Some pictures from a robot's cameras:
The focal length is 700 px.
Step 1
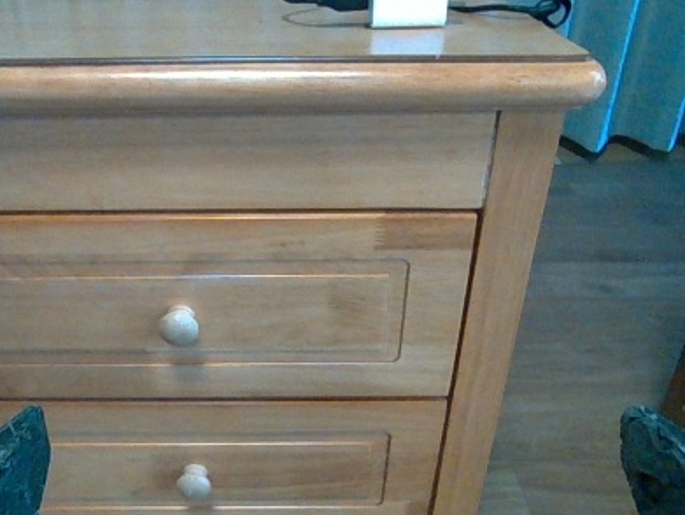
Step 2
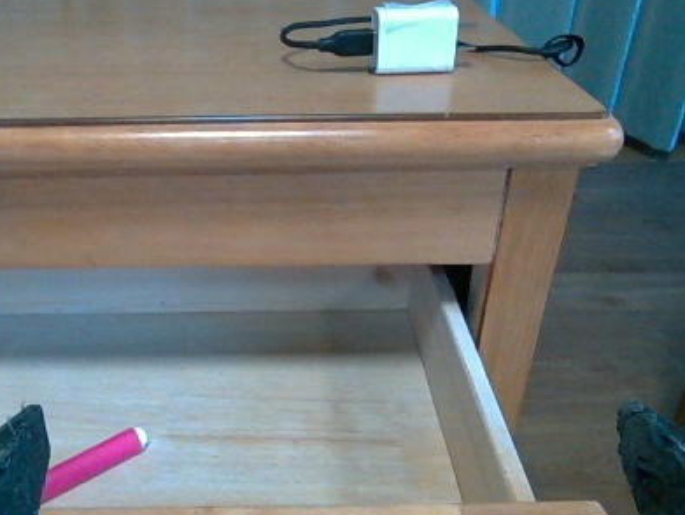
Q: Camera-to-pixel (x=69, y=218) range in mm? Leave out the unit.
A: 367
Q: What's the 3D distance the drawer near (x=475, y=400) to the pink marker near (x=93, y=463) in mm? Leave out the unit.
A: 217
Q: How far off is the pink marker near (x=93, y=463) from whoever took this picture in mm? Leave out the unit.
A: 387
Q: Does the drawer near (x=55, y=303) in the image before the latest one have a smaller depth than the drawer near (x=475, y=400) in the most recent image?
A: No
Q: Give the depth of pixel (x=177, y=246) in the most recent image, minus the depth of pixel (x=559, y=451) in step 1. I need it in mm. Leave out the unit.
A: -435
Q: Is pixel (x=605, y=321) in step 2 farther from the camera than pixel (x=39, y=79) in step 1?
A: Yes
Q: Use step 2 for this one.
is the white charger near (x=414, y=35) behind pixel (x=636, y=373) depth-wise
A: No
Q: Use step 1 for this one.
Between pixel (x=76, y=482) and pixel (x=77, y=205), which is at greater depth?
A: pixel (x=76, y=482)
